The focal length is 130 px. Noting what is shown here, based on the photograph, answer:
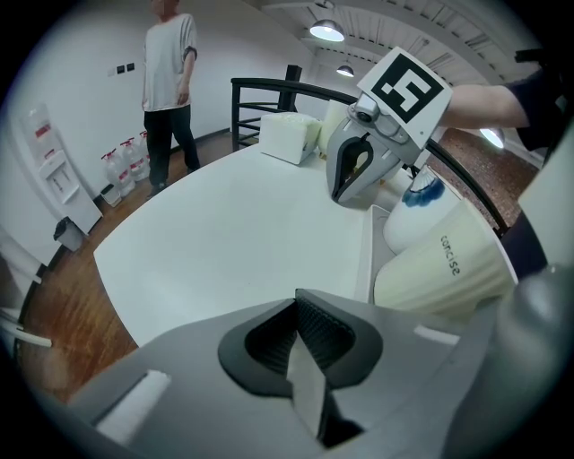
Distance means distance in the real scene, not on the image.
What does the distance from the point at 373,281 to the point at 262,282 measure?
0.10 meters

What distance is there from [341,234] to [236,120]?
1.31m

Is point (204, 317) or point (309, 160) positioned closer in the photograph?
point (204, 317)

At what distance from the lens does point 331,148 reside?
17.5 centimetres

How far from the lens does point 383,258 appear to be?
0.13 meters

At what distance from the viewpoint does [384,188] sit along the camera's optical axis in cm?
27.8

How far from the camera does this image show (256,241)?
0.432ft

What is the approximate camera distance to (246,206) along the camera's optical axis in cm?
15.7

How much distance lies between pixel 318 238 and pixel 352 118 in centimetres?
15.7

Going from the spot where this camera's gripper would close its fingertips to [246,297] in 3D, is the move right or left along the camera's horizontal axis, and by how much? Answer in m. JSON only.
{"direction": "left", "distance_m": 0.043}

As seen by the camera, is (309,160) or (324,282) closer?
(324,282)

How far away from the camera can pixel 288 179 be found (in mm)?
213

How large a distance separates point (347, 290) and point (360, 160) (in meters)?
0.24

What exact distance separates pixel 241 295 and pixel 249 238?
5.5 centimetres

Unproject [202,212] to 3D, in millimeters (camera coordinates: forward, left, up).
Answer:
(139, 100, 17)

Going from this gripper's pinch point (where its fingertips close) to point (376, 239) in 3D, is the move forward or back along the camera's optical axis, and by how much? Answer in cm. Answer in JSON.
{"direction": "forward", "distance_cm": 3.6}

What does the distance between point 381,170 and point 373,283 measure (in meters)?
0.13

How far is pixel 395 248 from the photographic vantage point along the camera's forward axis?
0.14 metres

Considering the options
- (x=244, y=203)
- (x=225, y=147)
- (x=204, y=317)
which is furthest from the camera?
(x=225, y=147)

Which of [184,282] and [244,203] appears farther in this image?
[244,203]

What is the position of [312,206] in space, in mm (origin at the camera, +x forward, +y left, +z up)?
(183, -31, 28)

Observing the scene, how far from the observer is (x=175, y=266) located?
0.315 feet

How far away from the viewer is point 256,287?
105 millimetres

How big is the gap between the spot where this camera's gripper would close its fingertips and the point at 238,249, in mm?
66

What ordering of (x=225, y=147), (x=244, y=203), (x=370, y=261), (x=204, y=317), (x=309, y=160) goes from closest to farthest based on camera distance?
(x=204, y=317), (x=370, y=261), (x=244, y=203), (x=309, y=160), (x=225, y=147)

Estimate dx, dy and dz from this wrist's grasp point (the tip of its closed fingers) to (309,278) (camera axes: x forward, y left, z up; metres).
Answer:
(0.009, -0.010, 0.006)

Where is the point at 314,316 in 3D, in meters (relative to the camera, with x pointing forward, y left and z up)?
(0.080, -0.016, -0.059)
